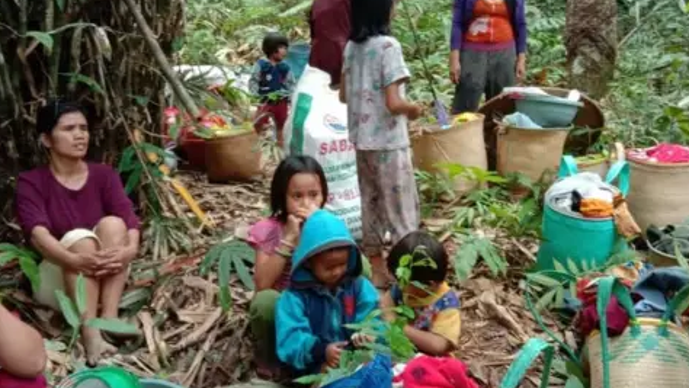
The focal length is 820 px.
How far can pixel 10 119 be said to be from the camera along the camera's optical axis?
10.6 feet

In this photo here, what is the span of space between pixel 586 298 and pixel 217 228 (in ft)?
6.17

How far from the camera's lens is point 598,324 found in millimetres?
2666

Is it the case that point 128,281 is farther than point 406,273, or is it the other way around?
point 128,281

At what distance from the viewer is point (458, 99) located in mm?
4978

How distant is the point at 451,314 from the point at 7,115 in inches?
74.4

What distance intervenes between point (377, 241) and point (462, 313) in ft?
1.63

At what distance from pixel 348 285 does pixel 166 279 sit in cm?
99

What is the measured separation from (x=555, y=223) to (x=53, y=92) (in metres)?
2.12

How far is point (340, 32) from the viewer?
4547 millimetres

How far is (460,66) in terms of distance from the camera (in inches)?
194

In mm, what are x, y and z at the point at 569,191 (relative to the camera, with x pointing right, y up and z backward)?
(971, 13, -3512)

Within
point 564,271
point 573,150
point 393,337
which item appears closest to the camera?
point 393,337

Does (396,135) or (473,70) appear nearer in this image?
(396,135)

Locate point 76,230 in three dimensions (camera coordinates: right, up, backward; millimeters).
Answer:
(-981, -133, -2997)

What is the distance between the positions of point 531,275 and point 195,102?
159 cm

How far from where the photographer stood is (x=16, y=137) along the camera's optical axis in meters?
3.33

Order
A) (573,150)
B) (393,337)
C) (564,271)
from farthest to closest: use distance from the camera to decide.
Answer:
(573,150)
(564,271)
(393,337)

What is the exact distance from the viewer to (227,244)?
11.1 feet

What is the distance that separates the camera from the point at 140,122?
3.75 metres

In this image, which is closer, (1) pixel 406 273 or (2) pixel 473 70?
(1) pixel 406 273

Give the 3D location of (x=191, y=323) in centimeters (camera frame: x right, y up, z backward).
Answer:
(-59, -50, -317)

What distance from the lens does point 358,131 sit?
3427 millimetres
